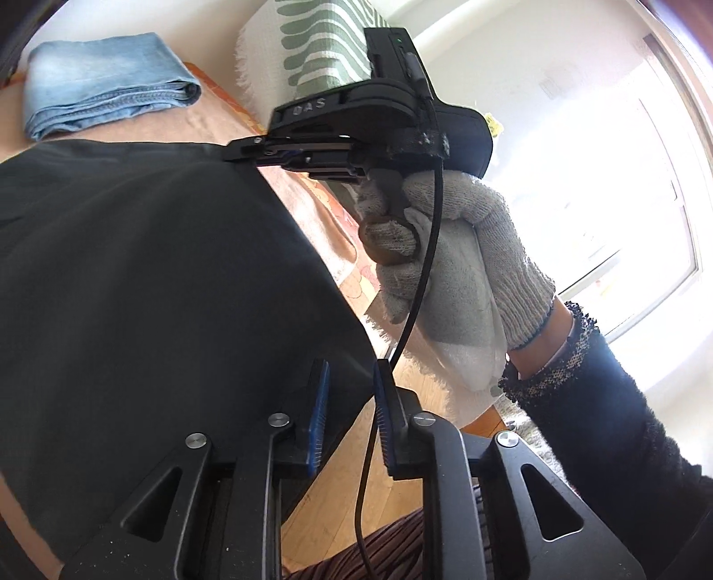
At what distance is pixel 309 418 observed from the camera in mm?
82

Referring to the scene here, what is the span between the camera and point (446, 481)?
5.0 centimetres

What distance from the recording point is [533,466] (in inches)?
2.09

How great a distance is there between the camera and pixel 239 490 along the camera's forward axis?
0.156 feet

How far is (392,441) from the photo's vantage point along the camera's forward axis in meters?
0.073

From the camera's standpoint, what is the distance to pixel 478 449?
0.216 ft
